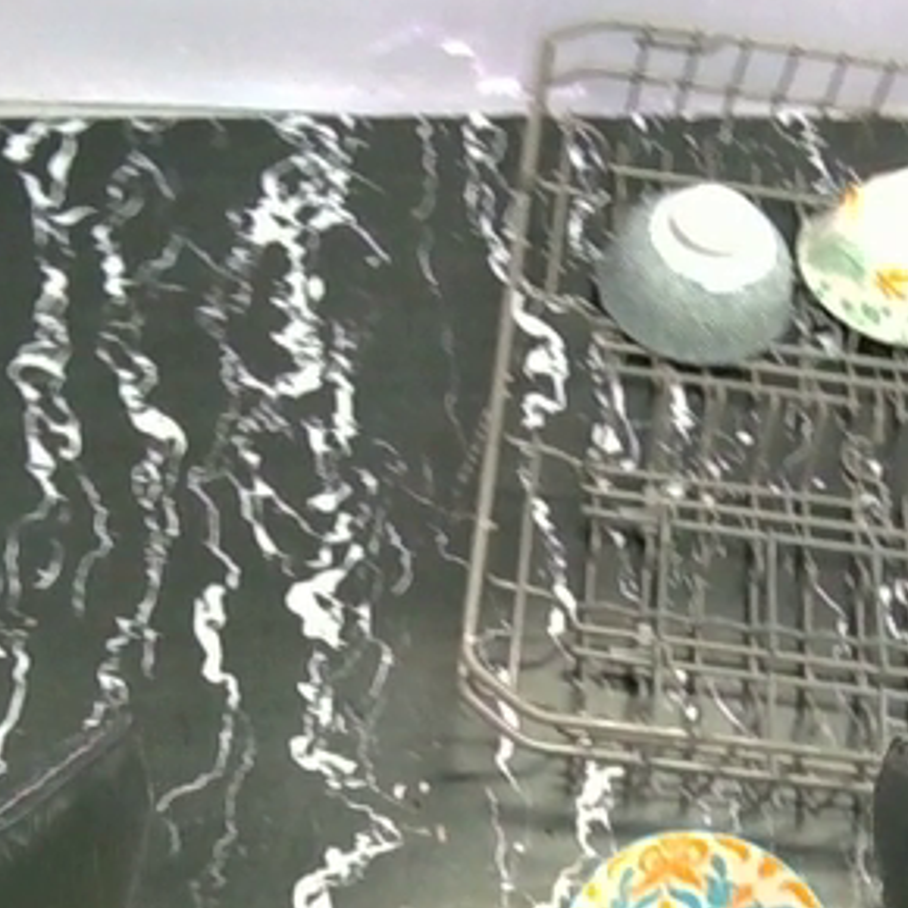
Q: Within the frame, could more equal-width items be lined up side by side to the right of the grey bowl at 715,324 than to its left?
A: No.
Q: To slide the grey bowl at 715,324 away from the centre of the photo, which side of it should you push on, left or right?
A: Left.
